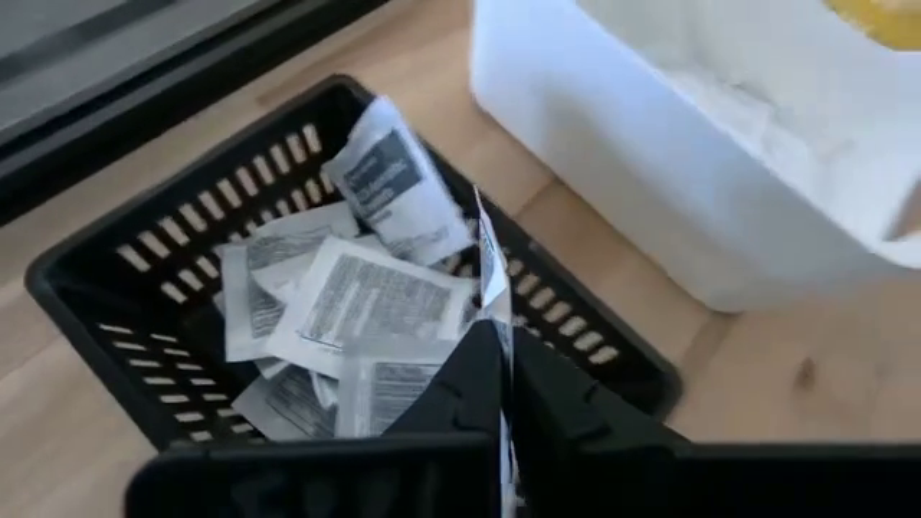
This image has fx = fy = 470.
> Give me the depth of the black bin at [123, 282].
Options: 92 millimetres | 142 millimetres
142 millimetres
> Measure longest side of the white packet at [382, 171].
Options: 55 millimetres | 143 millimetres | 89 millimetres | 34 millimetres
55 millimetres
